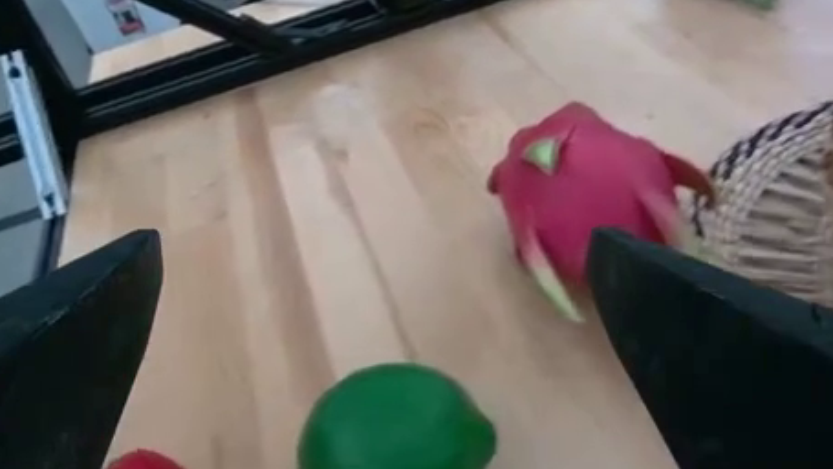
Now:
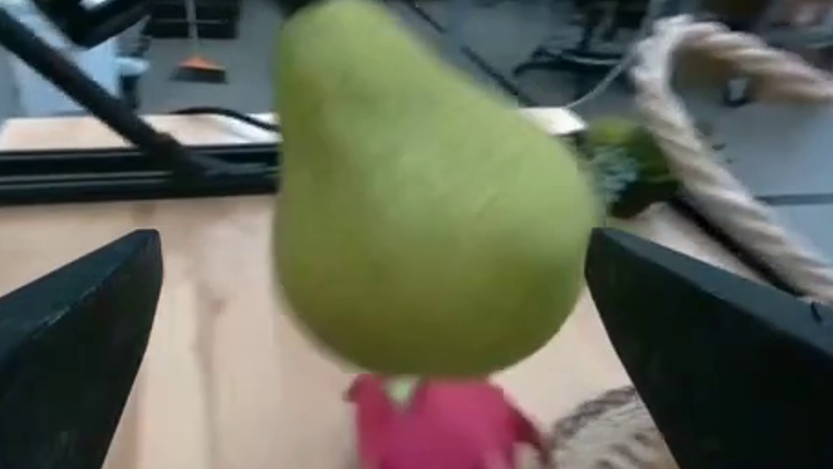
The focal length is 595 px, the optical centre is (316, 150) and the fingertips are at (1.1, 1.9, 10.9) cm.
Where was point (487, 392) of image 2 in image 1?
[633, 143]
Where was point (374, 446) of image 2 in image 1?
[526, 219]
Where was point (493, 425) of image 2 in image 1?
[646, 169]
